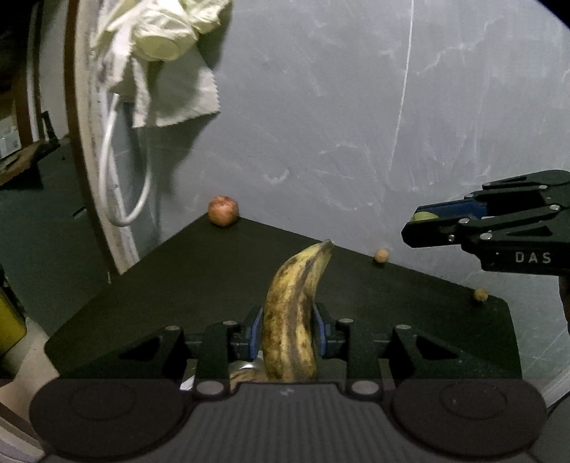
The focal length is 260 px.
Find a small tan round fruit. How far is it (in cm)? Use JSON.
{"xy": [222, 208], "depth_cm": 51.1}
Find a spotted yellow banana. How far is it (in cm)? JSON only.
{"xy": [288, 348], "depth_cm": 13.1}
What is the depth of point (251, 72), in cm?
39.5
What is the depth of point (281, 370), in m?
0.123
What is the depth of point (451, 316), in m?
0.373
